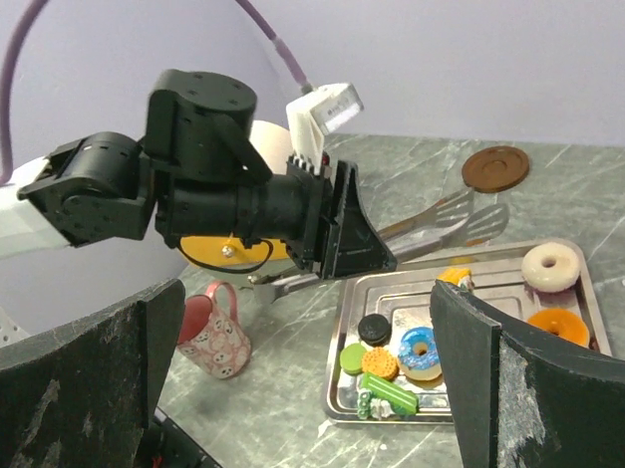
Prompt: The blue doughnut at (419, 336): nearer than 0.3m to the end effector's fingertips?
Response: no

